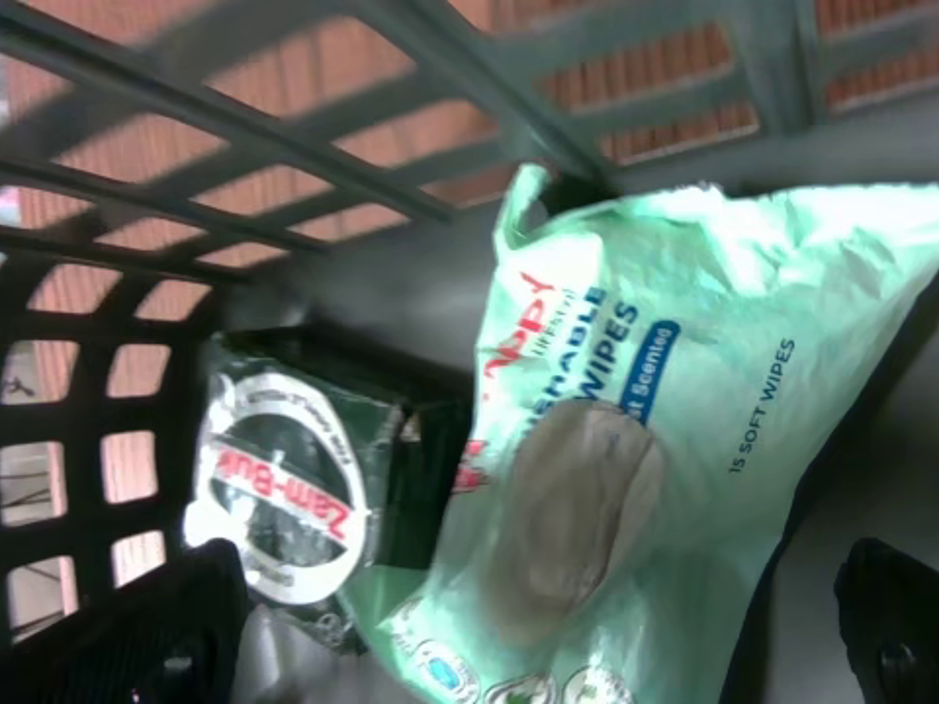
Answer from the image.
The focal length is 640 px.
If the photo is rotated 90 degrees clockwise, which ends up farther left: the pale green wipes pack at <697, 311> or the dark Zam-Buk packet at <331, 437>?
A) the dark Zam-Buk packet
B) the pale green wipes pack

A) the dark Zam-Buk packet

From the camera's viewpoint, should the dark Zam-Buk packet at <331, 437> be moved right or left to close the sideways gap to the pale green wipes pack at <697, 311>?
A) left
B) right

B) right

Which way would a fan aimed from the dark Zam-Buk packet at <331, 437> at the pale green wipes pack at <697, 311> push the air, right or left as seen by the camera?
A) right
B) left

A) right

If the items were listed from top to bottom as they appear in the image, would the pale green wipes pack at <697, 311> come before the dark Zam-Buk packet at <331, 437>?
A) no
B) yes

B) yes

